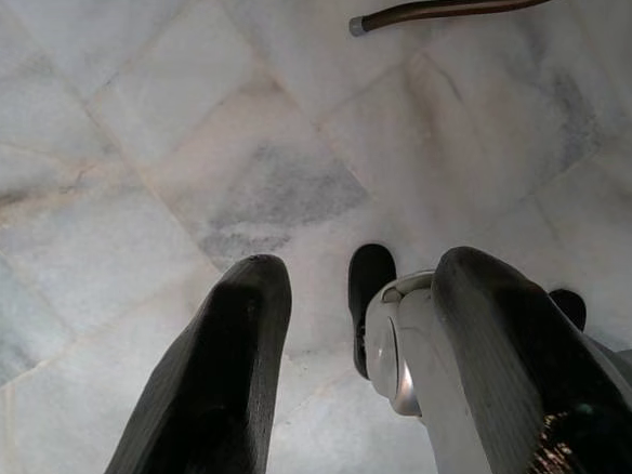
[request] Estimate the real-world distance between the surface at (514, 356) and the surface at (542, 208). Use meters. Format: JSON
[reply] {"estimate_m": 0.690}
[request] How far from the camera would you say the surface at (466, 231) is? Use meters. Format: JSON
[reply] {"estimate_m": 0.671}
[request] From where the camera stands, is the surface at (514, 356) or the surface at (12, 255) closer? Format: JSON
[reply] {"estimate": "surface at (514, 356)"}
[request] How far away does the surface at (162, 110) sit from the point where this was shot? Use meters. Format: JSON
[reply] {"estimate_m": 0.691}
